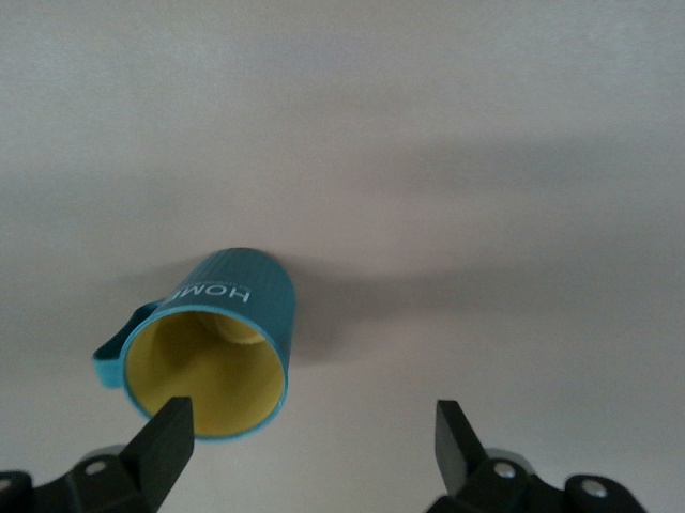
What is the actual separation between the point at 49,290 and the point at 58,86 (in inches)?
5.33

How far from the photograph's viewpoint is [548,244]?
28.8cm

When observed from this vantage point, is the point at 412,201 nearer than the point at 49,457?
Yes

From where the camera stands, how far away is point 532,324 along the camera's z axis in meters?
0.310

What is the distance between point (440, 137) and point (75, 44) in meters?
0.219

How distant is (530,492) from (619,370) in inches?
11.45

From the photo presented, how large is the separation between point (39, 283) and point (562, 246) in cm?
36.3

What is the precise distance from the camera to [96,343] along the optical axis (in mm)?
299

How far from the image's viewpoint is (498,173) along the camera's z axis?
26.9cm

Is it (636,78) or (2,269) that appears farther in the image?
(2,269)

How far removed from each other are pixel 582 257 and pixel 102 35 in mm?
336

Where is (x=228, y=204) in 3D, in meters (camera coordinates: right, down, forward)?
(-0.076, -0.035, 0.268)

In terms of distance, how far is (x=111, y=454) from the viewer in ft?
0.369

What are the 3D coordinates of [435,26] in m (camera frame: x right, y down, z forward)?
(0.052, -0.134, 0.237)

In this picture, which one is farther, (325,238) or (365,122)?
(325,238)

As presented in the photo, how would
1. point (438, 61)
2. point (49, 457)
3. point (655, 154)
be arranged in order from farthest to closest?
1. point (49, 457)
2. point (655, 154)
3. point (438, 61)

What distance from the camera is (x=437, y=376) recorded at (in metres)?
0.322

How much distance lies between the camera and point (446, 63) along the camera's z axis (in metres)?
0.245

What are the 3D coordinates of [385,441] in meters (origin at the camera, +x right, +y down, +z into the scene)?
(0.034, 0.153, 0.342)

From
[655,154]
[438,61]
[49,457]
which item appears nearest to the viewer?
[438,61]

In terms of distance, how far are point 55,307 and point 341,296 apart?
201mm

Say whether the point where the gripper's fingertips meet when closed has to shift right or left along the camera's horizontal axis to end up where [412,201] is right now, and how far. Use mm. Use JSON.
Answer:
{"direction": "right", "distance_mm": 55}

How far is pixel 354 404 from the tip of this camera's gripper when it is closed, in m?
0.175

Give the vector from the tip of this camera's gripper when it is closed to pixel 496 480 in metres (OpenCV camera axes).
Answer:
(0.047, -0.006, -0.064)

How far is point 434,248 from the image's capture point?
285 mm

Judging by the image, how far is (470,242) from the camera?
285 millimetres

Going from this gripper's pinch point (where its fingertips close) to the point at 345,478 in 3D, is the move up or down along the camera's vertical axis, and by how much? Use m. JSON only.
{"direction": "down", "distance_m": 0.130}
